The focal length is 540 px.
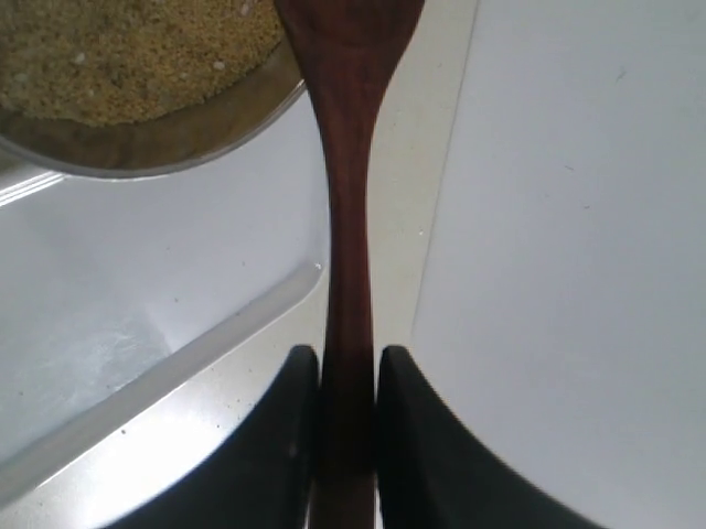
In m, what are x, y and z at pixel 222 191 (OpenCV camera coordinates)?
(-0.068, -0.027, 0.288)

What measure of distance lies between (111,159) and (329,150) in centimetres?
7.9

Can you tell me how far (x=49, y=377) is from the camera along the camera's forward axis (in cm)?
27.3

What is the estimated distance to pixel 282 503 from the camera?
64 millimetres

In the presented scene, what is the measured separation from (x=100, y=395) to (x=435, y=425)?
0.918 feet

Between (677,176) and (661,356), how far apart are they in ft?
0.50

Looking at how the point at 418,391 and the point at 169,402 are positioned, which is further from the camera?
the point at 169,402

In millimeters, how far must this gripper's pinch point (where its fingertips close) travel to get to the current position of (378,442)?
19

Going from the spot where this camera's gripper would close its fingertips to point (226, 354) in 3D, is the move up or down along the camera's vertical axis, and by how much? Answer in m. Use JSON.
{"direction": "down", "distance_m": 0.045}

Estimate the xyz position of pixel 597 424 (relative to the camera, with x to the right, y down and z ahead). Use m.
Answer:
(0.231, 0.171, 0.513)

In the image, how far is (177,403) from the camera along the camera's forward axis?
0.38 meters

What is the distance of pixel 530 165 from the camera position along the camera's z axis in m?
0.41

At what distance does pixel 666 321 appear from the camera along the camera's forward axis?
39.4 cm

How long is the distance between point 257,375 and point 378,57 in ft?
1.21

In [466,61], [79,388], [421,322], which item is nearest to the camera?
[79,388]

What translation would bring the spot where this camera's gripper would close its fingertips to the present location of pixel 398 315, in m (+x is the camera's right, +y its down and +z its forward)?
(0.056, 0.053, 0.504)

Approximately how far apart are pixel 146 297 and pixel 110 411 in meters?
0.08

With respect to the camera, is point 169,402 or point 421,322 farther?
point 421,322

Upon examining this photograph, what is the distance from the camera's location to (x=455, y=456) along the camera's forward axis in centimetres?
7.7

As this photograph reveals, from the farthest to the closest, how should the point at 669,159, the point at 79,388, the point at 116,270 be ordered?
the point at 669,159 → the point at 79,388 → the point at 116,270

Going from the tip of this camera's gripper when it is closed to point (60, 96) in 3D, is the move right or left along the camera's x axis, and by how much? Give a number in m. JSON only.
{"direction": "left", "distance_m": 0.082}

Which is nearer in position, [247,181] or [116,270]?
[116,270]

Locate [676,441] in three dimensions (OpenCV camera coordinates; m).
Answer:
(0.266, 0.163, 0.447)

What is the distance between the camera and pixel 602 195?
0.38m

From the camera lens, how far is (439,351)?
0.66 m

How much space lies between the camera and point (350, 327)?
0.10 m

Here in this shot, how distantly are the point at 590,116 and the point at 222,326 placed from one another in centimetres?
27.8
